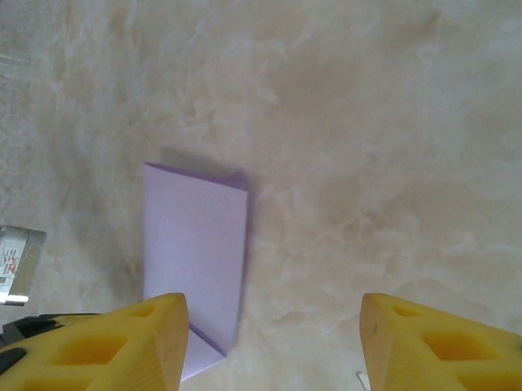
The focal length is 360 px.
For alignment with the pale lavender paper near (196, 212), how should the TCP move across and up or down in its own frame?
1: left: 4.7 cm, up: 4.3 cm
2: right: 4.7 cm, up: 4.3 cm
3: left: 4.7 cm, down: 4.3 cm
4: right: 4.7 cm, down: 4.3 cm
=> 3
